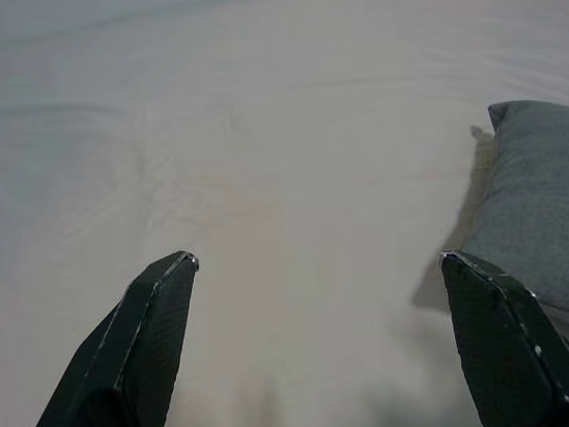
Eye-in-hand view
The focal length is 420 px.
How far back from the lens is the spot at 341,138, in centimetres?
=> Roughly 52.1 centimetres.
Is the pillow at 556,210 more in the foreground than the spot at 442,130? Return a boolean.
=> True
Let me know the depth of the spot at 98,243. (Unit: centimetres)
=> It's roughly 45.6 centimetres from the lens.
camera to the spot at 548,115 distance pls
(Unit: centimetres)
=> It's 40.4 centimetres away.
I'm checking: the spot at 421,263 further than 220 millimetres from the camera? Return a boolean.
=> True
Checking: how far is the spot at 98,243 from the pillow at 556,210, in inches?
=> About 17.3 inches apart.
